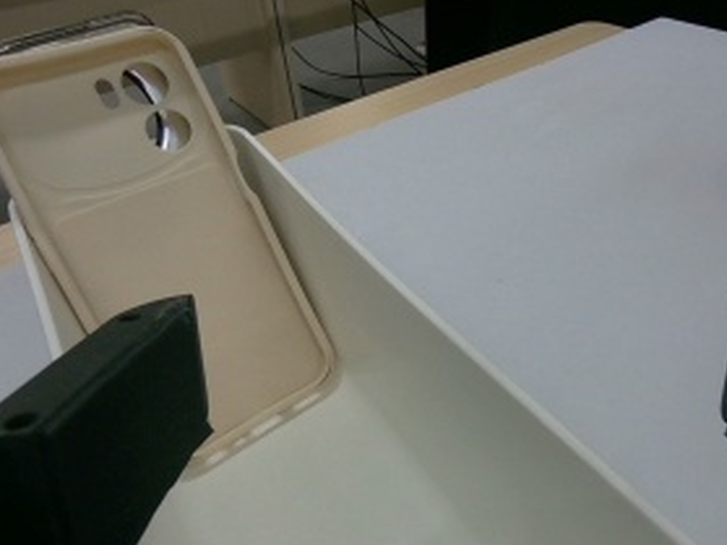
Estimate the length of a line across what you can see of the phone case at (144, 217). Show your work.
True size ≈ 18.3 cm
Edge pixels: (51, 31), (254, 437)
Size in pixels = √((254 - 51)² + (437 - 31)²) = 454 px
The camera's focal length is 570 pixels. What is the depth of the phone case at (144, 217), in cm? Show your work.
Distance = focal length × true size / size in pixels = 570 × 18.3 / 454 = 23.0 cm
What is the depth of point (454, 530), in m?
0.20
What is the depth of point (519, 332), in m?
0.28
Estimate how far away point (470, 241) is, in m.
0.34
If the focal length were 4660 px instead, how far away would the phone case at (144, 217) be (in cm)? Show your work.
Distance = focal length × true size / size in pixels = 4660 × 18.3 / 454 = 187.8 cm
